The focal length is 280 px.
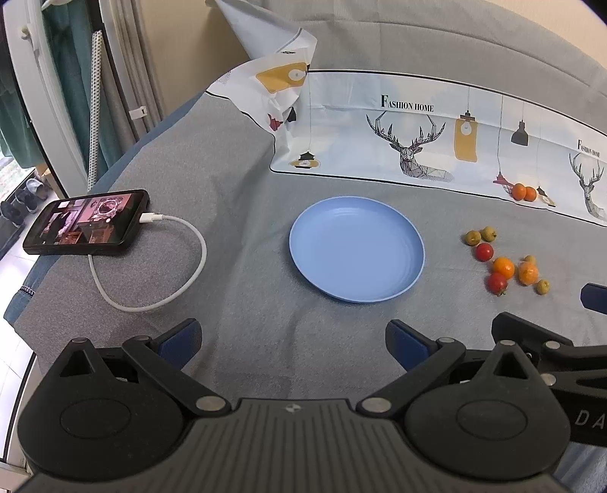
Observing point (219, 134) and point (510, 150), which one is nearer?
point (219, 134)

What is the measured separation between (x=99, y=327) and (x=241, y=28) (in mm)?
627

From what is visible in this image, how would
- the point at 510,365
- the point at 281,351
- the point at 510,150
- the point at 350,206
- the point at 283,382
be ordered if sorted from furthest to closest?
the point at 510,150, the point at 350,206, the point at 281,351, the point at 283,382, the point at 510,365

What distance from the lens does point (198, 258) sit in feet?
0.931

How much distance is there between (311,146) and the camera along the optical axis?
611 mm

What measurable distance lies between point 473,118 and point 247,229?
1.881ft

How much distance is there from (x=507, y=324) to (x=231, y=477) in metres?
0.140

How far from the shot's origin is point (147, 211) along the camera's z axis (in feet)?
0.827

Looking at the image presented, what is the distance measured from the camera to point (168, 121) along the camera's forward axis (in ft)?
1.304

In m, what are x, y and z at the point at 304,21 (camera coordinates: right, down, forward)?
(0.018, -0.501, 0.458)

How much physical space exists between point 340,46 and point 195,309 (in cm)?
58.1

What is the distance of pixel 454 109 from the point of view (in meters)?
0.516

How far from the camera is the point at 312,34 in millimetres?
476

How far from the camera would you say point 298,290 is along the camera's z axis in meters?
0.367

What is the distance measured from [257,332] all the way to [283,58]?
50.3 centimetres

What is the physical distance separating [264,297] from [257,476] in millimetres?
327

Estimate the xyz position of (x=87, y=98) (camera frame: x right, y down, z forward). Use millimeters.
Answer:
(-548, -407, 505)

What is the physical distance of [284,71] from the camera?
49.3 centimetres

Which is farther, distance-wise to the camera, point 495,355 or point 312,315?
point 312,315

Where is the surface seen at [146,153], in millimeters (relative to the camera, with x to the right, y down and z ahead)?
(-186, -124, 300)

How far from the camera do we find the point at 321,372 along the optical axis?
0.291 metres

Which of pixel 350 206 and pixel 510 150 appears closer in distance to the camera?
pixel 350 206

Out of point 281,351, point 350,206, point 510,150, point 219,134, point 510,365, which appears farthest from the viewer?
point 510,150
